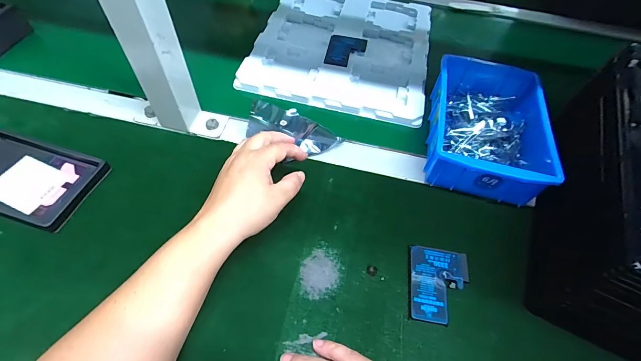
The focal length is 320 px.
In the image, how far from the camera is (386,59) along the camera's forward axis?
1.754ft

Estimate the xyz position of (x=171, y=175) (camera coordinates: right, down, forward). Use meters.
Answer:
(-0.178, -0.006, 0.387)

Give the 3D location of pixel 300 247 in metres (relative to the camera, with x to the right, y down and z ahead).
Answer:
(-0.021, 0.071, 0.344)

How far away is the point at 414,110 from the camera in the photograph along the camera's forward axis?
18.19 inches

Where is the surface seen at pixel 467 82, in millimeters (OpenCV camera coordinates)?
(217, -144, 477)

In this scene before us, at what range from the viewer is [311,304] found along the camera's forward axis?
12.24 inches

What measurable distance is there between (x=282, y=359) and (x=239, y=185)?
0.507ft

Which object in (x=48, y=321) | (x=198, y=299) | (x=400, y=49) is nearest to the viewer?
(x=198, y=299)

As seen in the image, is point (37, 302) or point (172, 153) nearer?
point (37, 302)

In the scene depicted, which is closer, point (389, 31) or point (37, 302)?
point (37, 302)

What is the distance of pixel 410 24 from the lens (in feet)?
1.95

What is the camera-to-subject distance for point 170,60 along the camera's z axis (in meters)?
0.35

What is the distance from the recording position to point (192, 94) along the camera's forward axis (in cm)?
41.4

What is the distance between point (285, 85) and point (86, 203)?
0.954ft

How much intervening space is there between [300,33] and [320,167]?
0.30 metres

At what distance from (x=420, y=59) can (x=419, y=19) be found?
122mm

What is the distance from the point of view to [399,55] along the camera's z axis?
1.798 ft

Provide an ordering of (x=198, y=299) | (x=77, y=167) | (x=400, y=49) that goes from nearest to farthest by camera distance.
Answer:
1. (x=198, y=299)
2. (x=77, y=167)
3. (x=400, y=49)

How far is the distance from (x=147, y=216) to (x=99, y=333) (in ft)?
0.49

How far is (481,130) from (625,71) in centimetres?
15.0

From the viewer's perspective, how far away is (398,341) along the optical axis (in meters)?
0.30

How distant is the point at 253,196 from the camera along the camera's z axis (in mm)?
283
